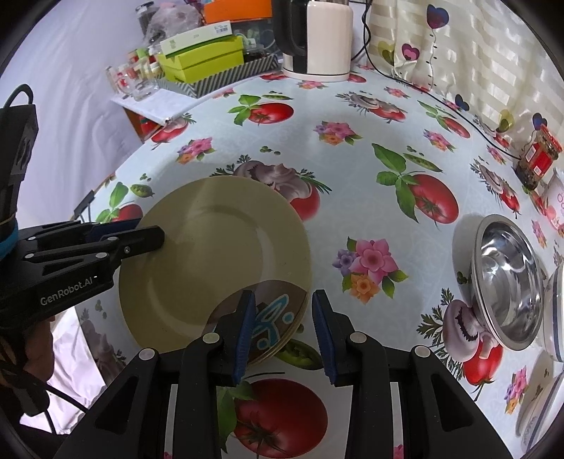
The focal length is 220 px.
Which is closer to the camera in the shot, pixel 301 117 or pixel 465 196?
pixel 465 196

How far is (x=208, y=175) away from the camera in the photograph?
8.74 inches

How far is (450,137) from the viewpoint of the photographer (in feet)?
0.811

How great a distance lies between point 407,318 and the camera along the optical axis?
0.452ft

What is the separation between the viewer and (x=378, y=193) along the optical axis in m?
0.194

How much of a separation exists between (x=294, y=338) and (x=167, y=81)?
587mm

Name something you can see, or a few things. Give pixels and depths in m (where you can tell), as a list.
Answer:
- steel bowl (508,286)
- smaller dark translucent plate (279,307): 0.121 m
- jar (538,159)
- kettle (317,39)
- wide beige plate (212,254): 0.149 m

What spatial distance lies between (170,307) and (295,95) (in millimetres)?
347

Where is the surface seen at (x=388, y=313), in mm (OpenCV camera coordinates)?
(80, 55, 142)

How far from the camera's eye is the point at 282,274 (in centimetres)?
13.1

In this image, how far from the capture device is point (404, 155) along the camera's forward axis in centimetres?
22.1

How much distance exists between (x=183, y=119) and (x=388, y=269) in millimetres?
359

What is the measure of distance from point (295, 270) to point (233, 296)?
0.146 feet

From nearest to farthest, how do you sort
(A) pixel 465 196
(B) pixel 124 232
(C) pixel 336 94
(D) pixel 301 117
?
(B) pixel 124 232
(A) pixel 465 196
(D) pixel 301 117
(C) pixel 336 94

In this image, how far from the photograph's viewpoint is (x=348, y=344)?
0.072 m

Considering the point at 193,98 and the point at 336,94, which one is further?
the point at 193,98

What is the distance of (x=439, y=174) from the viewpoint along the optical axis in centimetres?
20.5

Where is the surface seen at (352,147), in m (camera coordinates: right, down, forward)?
(0.084, -0.109, 0.229)
